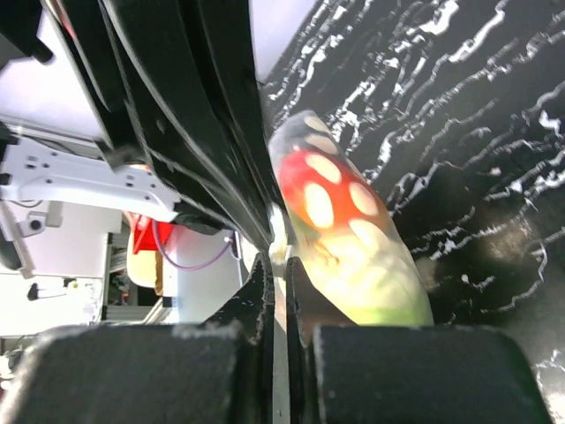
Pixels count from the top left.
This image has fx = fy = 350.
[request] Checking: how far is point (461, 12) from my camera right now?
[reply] 12.7 inches
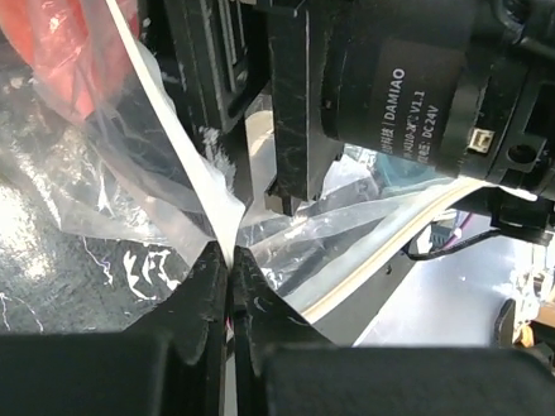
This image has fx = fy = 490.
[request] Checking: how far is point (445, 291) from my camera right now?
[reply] 26.5 inches
